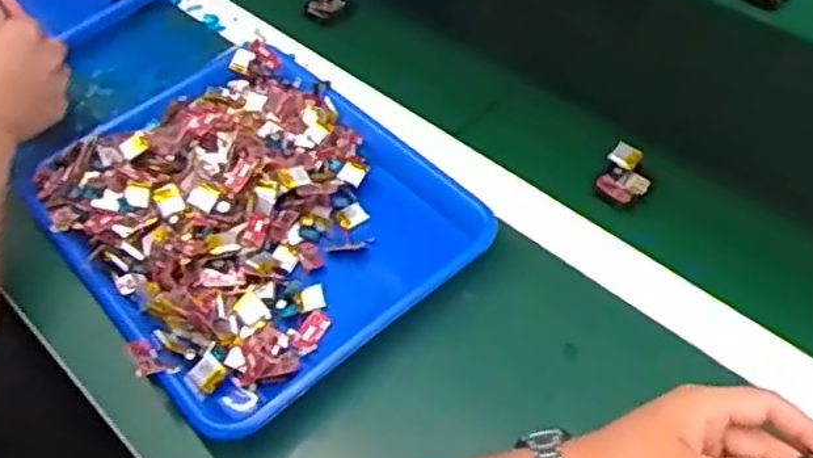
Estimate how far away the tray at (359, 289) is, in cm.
60.1
